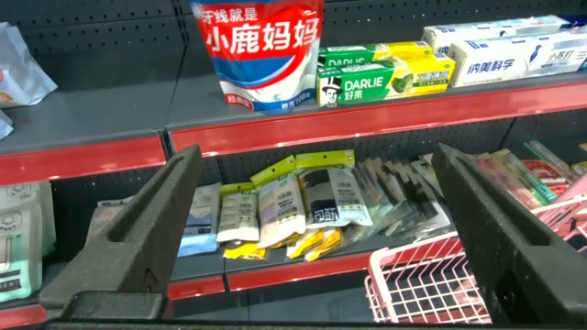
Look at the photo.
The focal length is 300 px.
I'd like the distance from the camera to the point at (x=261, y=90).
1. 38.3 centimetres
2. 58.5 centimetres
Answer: 1.
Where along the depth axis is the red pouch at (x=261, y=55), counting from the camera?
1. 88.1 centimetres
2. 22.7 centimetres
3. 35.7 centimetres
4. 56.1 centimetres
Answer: 3.
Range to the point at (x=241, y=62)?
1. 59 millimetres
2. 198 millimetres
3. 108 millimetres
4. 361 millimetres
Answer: 4.
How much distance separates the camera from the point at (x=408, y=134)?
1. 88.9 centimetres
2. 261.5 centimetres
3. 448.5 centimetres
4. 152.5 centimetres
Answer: 1.
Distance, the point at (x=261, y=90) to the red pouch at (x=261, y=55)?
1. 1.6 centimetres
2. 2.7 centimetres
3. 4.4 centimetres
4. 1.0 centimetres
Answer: 3.
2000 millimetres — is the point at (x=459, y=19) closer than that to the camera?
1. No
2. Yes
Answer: 2.
